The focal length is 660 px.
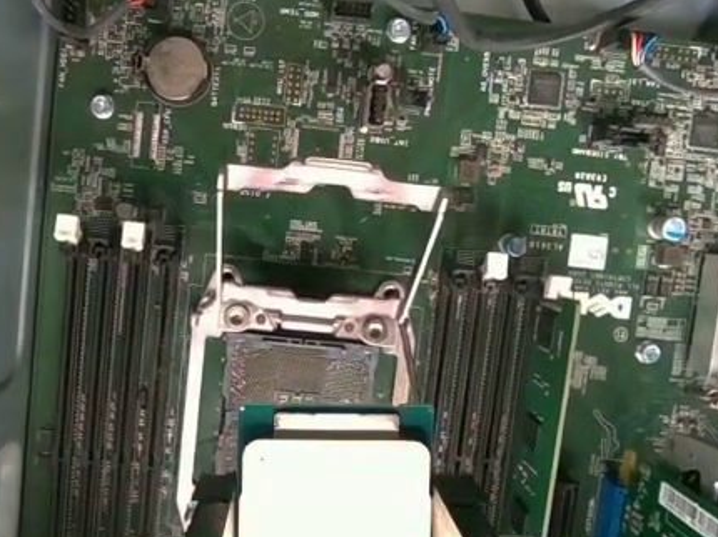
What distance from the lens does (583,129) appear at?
0.764 feet

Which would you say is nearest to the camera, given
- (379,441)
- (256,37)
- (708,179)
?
(379,441)

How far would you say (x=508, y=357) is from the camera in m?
0.235

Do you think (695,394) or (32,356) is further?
(695,394)

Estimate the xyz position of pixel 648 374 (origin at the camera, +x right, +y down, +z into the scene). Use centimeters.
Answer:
(10.3, 3.8, 24.6)

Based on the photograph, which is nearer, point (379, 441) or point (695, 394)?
point (379, 441)

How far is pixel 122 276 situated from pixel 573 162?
0.159 meters

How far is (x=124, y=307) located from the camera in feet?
0.711

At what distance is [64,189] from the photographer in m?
0.213

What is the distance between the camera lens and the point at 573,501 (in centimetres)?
23.8

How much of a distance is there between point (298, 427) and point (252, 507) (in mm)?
20

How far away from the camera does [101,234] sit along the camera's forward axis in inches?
7.84

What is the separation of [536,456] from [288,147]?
129 millimetres

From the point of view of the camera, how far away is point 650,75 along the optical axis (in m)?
0.218

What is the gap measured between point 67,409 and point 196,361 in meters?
0.047

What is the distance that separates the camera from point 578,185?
0.235m

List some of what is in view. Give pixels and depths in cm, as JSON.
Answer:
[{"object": "open motherboard socket", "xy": [303, 372], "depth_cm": 22.3}, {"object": "cpu", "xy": [333, 522], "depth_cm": 14.5}]

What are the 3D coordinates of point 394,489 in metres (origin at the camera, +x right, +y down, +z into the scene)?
(0.008, 0.048, 0.146)
